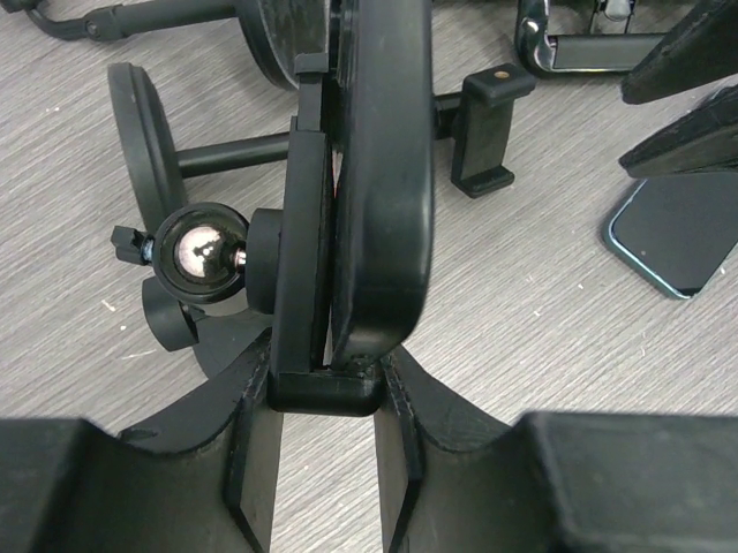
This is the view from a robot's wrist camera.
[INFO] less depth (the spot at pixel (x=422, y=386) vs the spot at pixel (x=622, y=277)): the spot at pixel (x=422, y=386)
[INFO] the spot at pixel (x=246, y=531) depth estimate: 74 millimetres
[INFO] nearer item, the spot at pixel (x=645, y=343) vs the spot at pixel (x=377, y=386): the spot at pixel (x=377, y=386)
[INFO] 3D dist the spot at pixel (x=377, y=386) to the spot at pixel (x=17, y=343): 303 millimetres
